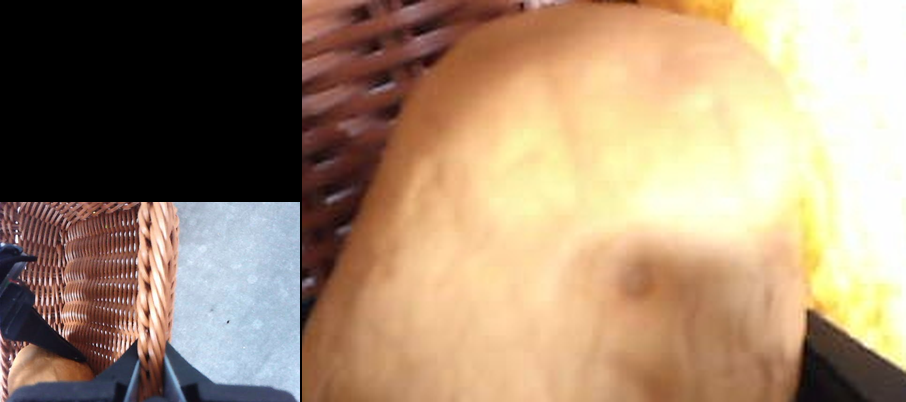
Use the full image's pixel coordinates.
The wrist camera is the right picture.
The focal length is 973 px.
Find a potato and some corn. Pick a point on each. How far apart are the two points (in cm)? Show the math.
Potato: at (558, 323), depth ≈ 9.7 cm
Corn: at (801, 43), depth ≈ 15.7 cm
Gap across the image ≈ 5.2 cm
Depth gap = 15.7 - 9.7 = 6.0 cm
Total distance = sqrt(gap across the image^2 + depth gap^2) = sqrt(5.2^2 + 6.0^2) = 7.9 cm
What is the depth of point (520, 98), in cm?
10.2
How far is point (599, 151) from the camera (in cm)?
9.8
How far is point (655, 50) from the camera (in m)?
0.107
